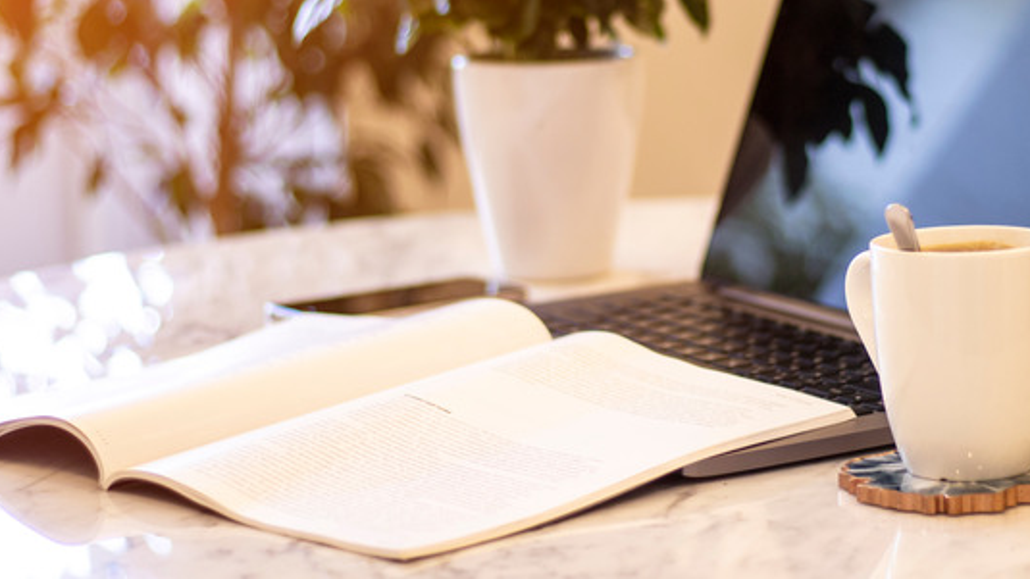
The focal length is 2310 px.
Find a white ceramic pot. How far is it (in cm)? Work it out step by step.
Pixel: (549, 158)
Opposite edges: (549, 62), (549, 277)
Apparent span = 277 − 62 = 215 px
Real span ≈ 12.8 cm
Depth = focal length × real span / apparent span = 2310 × 12.8 / 215 = 137.5 cm
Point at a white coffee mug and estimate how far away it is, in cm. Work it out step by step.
Pixel: (963, 345)
Opposite edges: (950, 226), (977, 479)
Apparent span = √((977 − 950)² + (479 − 226)²) = 254 px
Real span ≈ 10.3 cm
Depth = focal length × real span / apparent span = 2310 × 10.3 / 254 = 93.7 cm
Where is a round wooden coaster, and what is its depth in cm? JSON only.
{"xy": [969, 495], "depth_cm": 91.9}
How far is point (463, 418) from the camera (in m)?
1.001
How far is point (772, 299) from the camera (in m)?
1.251
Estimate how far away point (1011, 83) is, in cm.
116.5
